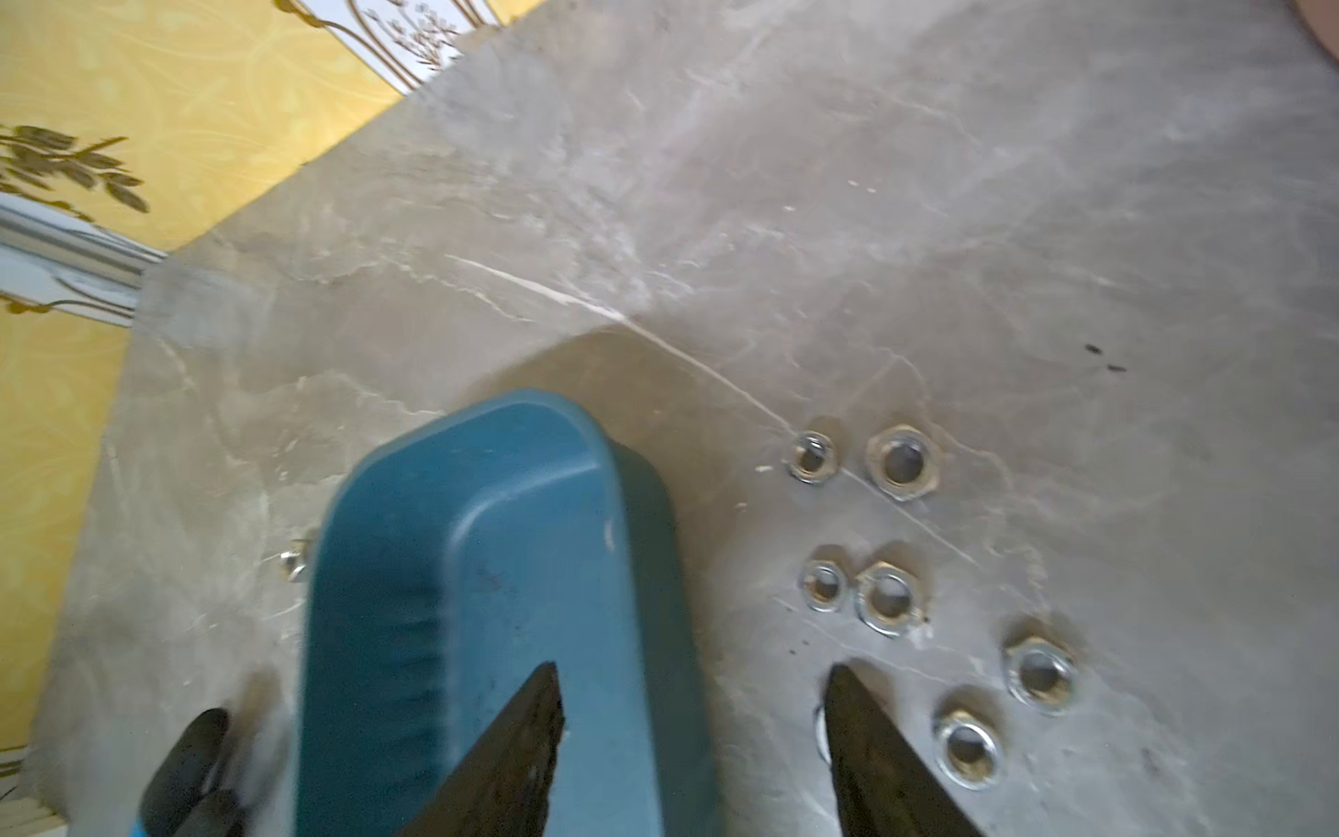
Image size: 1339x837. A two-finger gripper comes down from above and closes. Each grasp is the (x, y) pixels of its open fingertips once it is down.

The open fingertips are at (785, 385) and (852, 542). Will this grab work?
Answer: Yes

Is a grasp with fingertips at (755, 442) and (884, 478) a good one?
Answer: No

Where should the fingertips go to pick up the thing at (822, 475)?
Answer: [[793, 398], [841, 526]]

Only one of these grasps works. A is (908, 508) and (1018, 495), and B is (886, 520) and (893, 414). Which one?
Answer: B

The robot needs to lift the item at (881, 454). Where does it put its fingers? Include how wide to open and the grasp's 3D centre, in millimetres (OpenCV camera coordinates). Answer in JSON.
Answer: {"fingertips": [[896, 529], [913, 407]], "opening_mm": 43, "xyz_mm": [83, 16, 176]}

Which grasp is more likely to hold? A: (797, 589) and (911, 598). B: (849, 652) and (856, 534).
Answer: B

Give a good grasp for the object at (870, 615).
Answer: [[852, 665], [881, 518]]

